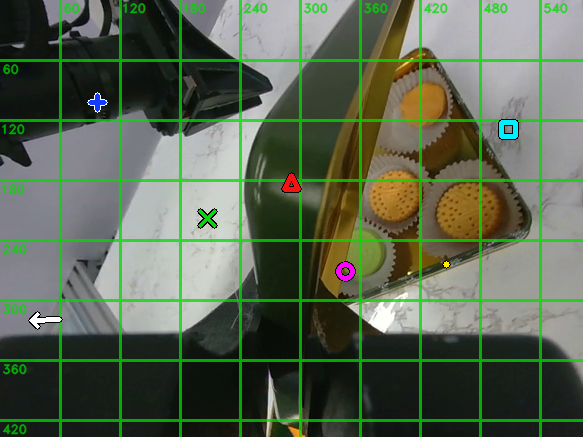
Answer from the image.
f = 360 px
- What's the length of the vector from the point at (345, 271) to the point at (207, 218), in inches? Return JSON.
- {"result_in": 9}
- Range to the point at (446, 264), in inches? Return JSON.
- {"result_in": 10}
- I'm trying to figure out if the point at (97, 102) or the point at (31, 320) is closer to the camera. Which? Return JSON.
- {"result": "point at (97, 102)"}
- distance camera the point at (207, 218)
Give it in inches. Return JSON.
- {"result_in": 19}
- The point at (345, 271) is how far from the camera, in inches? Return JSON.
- {"result_in": 13}
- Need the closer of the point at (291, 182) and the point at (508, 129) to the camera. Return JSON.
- {"result": "point at (291, 182)"}
